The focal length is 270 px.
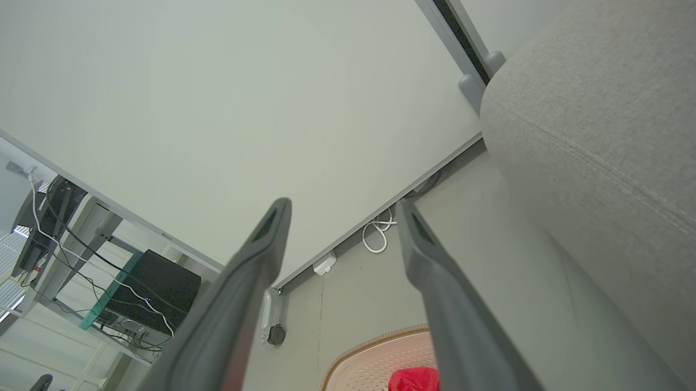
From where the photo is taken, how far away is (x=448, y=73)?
2.136 ft

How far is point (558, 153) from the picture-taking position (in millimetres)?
248

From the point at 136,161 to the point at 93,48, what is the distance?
0.281 meters

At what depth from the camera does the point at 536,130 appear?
279 mm

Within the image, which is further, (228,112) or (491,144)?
(228,112)

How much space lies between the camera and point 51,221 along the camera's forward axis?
2.983 ft

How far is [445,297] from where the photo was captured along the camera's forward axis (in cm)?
6.8

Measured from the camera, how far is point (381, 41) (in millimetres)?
603

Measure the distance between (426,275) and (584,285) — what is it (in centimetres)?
53.6

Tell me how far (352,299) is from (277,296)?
0.453 m

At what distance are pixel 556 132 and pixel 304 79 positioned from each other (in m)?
0.533

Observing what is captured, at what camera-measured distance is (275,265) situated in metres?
0.088

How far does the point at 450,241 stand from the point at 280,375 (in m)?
0.663

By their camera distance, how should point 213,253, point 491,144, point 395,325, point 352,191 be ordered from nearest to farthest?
point 491,144
point 395,325
point 352,191
point 213,253

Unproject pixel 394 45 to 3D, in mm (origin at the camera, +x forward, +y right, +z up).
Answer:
(609, 114, 343)

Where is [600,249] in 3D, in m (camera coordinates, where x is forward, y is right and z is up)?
(0.229, 0.229, -0.050)

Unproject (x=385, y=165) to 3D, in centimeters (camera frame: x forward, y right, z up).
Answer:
(77.8, 11.6, 8.1)

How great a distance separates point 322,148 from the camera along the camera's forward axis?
73.5 centimetres

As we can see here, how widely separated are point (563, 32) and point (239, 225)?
87.3cm

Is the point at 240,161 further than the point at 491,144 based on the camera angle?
Yes

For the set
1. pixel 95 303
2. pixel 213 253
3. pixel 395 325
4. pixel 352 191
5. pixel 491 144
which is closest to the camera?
pixel 491 144

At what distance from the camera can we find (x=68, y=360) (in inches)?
80.85
